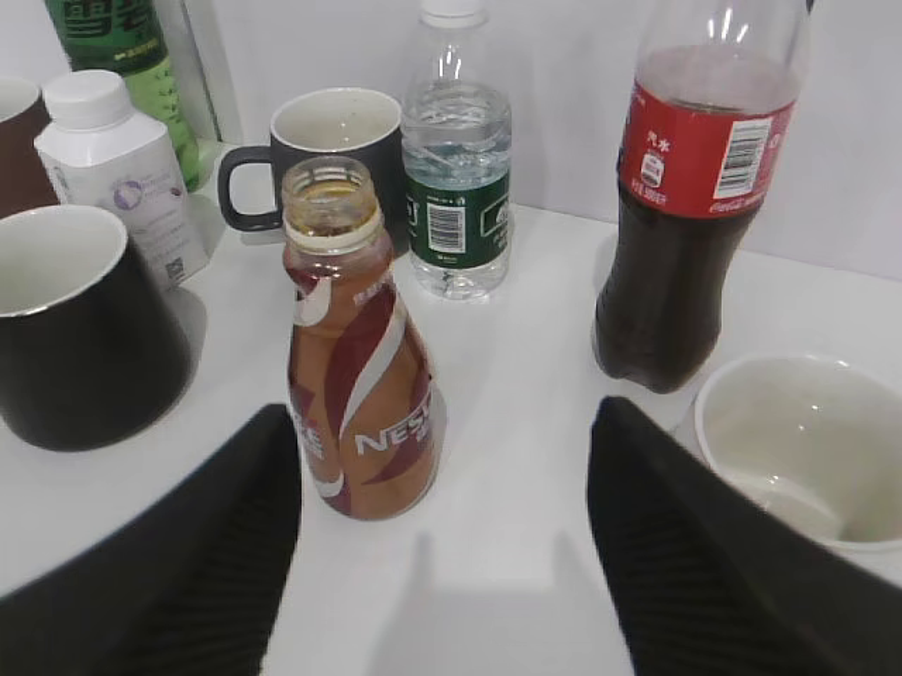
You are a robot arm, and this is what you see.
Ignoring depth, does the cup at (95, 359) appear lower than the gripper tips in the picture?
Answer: no
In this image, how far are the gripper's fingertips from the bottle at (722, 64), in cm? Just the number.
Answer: 18.8
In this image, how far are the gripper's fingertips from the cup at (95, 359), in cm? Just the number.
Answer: 22.6
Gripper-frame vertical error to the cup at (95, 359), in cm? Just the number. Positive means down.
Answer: 6.5
